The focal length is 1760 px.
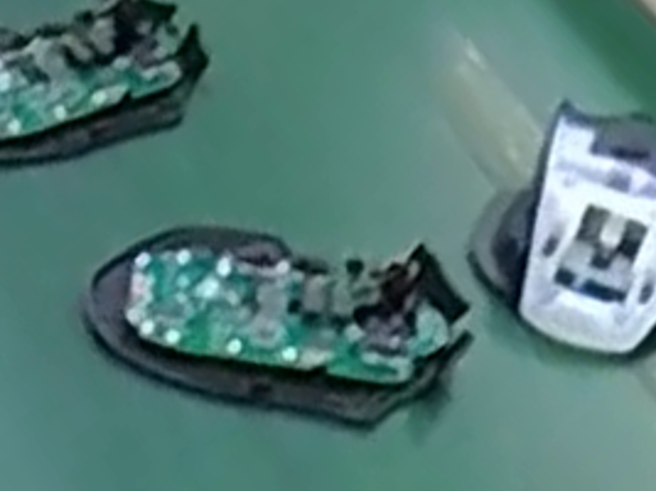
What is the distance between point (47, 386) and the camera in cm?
53.7

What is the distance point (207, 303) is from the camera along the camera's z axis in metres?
0.561

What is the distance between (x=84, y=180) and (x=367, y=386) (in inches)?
5.11

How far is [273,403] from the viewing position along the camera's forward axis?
0.545 meters

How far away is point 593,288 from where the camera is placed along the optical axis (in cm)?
59.5

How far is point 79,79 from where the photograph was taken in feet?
2.093

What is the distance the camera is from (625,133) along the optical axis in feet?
2.048

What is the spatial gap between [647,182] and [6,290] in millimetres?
215

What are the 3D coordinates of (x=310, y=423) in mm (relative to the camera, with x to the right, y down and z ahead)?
(-6, 54, 542)

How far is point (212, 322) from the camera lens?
1.828 ft

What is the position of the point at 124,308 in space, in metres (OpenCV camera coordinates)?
(-0.064, 0.020, 0.555)

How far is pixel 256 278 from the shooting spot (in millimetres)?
572

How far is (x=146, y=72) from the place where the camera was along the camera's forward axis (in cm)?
65.1

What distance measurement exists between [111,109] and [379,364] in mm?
150

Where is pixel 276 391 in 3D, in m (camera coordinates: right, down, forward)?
(-0.016, 0.045, 0.547)
